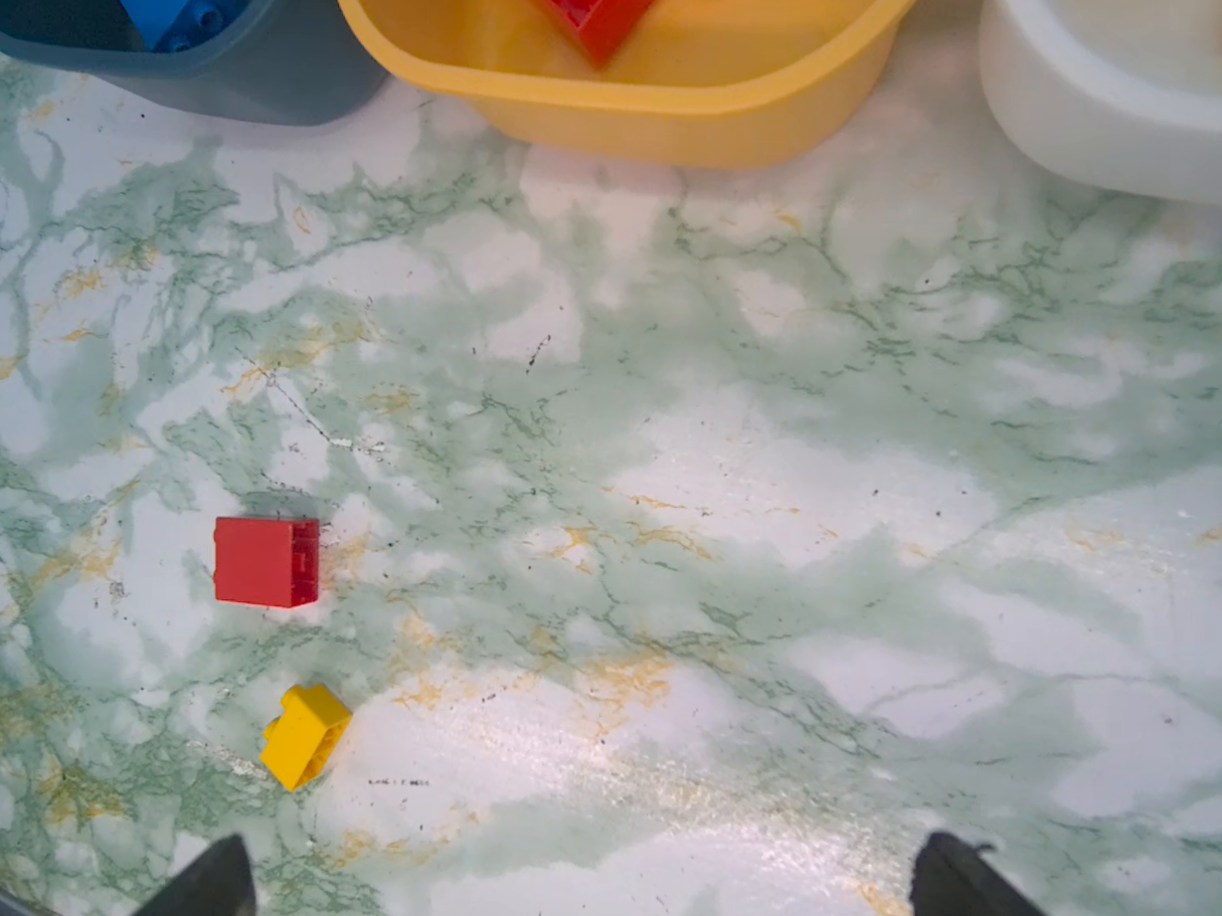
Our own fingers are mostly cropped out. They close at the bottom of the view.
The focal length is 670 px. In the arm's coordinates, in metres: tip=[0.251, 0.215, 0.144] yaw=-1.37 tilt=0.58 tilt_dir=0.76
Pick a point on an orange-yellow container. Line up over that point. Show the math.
Orange-yellow container: at (750, 49)
Spot straight below the gripper: (706, 663)
Error right in the picture ≈ 0.016 m
Error up in the picture ≈ 0.183 m
Picture right, in the arm's axes = (cos(yaw), sin(yaw)) = (cos(-1.37), sin(-1.37)) = (0.199, -0.980)
Picture up, in the arm's axes = (-sin(yaw), cos(yaw)) = (0.980, 0.199)
Move = error right × picture right + error up × picture up = 0.016 × (0.199, -0.980) + 0.183 × (0.980, 0.199) = (0.183, 0.021) m
Target = tip + move = (0.251, 0.215) + (0.183, 0.021) = (0.434, 0.236) m
Length of the move = √(0.183² + 0.021²) = 0.184 m
Lined up before moving (within 0.02 m)? 0.184 ≥ 0.02, so no
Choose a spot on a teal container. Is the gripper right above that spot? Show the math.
Teal container: at (288, 66)
Spot straight below the gripper: (706, 663)
Error right in the picture ≈ -0.127 m
Error up in the picture ≈ 0.183 m
Picture right, in the arm's axes = (cos(yaw), sin(yaw)) = (cos(-1.37), sin(-1.37)) = (0.199, -0.980)
Picture up, in the arm's axes = (-sin(yaw), cos(yaw)) = (0.980, 0.199)
Move = error right × picture right + error up × picture up = -0.127 × (0.199, -0.980) + 0.183 × (0.980, 0.199) = (0.154, 0.161) m
Target = tip + move = (0.251, 0.215) + (0.154, 0.161) = (0.405, 0.376) m
Length of the move = √(0.154² + 0.161²) = 0.223 m
Lined up (within 0.02 m)? 0.223 ≥ 0.02, so no
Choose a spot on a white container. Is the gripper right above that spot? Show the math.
White container: at (1125, 96)
Spot straight below the gripper: (706, 663)
Error right in the picture ≈ 0.089 m
Error up in the picture ≈ 0.122 m
Picture right, in the arm's axes = (cos(yaw), sin(yaw)) = (cos(-1.37), sin(-1.37)) = (0.199, -0.980)
Picture up, in the arm's axes = (-sin(yaw), cos(yaw)) = (0.980, 0.199)
Move = error right × picture right + error up × picture up = 0.089 × (0.199, -0.980) + 0.122 × (0.980, 0.199) = (0.137, -0.063) m
Target = tip + move = (0.251, 0.215) + (0.137, -0.063) = (0.388, 0.152) m
Length of the move = √(0.137² + (-0.063)²) = 0.151 m
Lined up (within 0.02 m)? 0.151 ≥ 0.02, so no
